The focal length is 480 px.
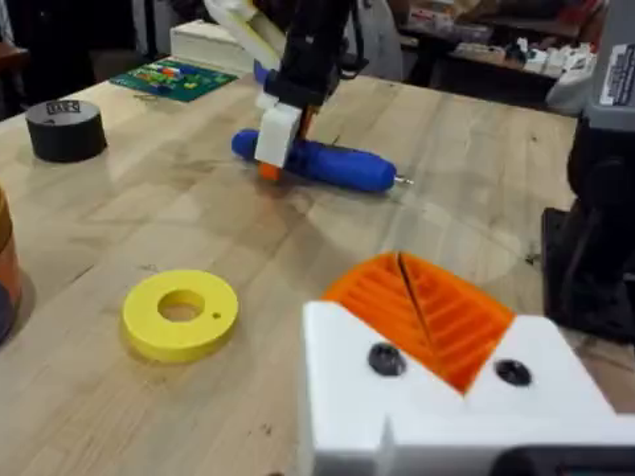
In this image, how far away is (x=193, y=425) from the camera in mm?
303

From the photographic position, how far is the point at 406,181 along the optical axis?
2.032 feet

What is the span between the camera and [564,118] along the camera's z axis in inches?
34.90

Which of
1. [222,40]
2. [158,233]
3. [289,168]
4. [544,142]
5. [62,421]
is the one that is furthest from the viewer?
[222,40]

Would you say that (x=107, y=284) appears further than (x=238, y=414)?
Yes

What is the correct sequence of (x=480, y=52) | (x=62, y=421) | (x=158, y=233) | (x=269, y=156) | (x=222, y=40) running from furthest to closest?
(x=480, y=52) → (x=222, y=40) → (x=269, y=156) → (x=158, y=233) → (x=62, y=421)

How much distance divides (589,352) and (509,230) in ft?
0.579

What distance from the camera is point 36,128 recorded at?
1.771 feet

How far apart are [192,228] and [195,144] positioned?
0.198 meters

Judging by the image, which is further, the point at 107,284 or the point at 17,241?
the point at 17,241

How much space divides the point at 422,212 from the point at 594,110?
0.218 meters

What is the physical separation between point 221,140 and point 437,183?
0.293 metres

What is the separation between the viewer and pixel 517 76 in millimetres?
1746

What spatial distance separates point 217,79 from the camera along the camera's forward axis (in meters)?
0.843

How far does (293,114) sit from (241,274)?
0.184 metres

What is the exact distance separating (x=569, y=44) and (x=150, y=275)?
1834mm

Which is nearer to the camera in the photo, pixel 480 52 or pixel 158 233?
pixel 158 233

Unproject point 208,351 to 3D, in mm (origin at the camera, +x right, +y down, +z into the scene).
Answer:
(-80, 83, 348)

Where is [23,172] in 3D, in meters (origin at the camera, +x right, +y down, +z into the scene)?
(-0.338, -0.075, 0.530)

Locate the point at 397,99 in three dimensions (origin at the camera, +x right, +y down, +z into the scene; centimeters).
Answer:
(14.1, -24.6, 87.4)

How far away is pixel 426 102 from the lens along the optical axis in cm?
88.4

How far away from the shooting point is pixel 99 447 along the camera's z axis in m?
0.282

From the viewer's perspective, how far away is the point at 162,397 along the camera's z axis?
0.316 meters
